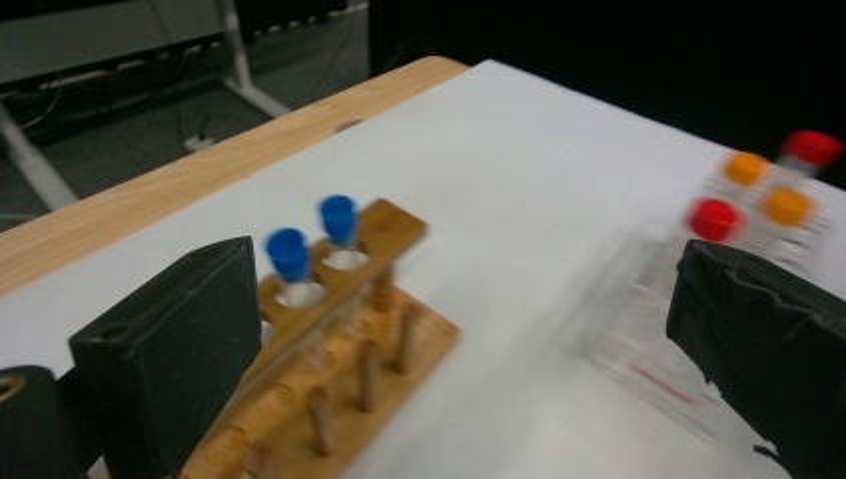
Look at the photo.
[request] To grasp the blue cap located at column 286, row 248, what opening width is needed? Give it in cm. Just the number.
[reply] 1.4
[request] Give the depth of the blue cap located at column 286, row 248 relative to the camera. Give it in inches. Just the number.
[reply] 6.6
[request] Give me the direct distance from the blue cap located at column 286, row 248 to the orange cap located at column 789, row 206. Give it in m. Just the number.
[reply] 0.241
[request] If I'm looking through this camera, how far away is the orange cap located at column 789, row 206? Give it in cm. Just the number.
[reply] 21.4
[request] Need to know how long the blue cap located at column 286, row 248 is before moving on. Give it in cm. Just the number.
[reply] 2.1
